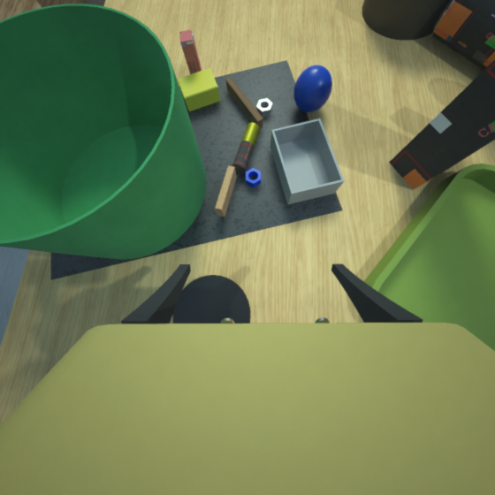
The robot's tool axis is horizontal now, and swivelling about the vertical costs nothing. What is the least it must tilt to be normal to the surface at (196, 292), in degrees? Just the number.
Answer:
90
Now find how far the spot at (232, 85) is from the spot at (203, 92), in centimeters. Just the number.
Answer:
4.2
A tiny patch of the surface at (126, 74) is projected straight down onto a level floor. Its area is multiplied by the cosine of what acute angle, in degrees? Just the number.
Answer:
86
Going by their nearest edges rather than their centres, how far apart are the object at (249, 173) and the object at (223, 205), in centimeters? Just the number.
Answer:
1.2
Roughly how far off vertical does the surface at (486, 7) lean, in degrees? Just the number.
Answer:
33
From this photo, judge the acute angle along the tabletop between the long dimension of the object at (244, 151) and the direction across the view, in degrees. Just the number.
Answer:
72
